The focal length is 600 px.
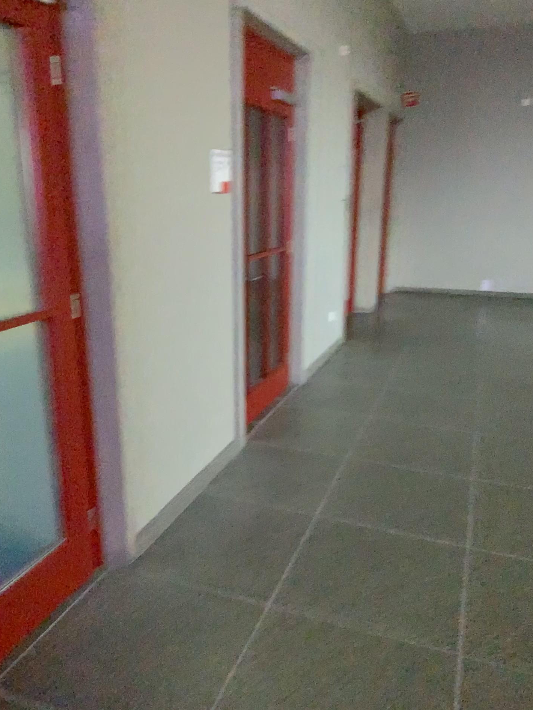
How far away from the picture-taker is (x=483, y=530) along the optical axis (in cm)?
277

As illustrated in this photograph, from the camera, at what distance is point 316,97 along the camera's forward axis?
4.68 meters

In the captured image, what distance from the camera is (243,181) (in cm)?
354

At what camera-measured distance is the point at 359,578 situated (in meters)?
2.43

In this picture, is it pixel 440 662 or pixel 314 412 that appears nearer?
pixel 440 662

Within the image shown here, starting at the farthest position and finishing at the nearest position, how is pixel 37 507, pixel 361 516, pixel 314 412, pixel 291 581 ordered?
1. pixel 314 412
2. pixel 361 516
3. pixel 291 581
4. pixel 37 507

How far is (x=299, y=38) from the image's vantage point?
14.0 feet

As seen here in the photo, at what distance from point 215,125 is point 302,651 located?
2439 millimetres

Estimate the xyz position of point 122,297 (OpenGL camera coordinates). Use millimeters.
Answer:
(-573, 231, -2374)

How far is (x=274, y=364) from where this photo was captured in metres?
4.51

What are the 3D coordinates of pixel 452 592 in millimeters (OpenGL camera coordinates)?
(723, -927, -2349)

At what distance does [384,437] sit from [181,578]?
5.88ft

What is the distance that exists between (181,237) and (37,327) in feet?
3.28

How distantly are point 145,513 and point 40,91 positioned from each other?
1776 millimetres

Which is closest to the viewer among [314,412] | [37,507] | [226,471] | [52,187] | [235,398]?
[52,187]

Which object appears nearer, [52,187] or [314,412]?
[52,187]

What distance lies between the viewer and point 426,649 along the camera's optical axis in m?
2.06

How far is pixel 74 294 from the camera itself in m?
2.15

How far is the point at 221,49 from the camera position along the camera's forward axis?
3.06 meters

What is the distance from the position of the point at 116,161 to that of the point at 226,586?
170 cm

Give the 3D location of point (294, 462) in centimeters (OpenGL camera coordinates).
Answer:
(16, -62, -347)

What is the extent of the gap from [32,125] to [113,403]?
3.43 ft
